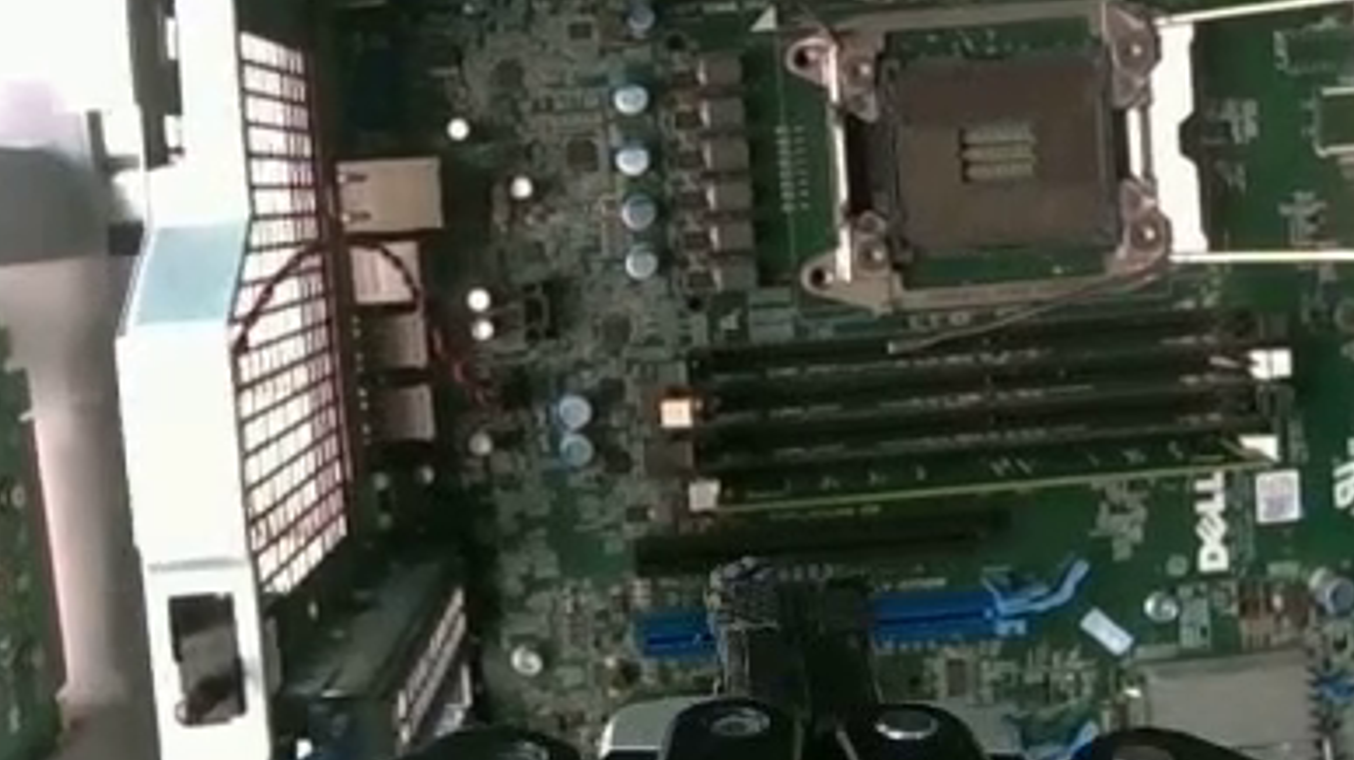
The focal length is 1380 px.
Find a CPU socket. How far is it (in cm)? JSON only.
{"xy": [981, 148], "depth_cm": 35.0}
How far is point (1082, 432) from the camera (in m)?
0.35
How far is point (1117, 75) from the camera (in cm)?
34.9
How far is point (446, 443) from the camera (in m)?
0.35
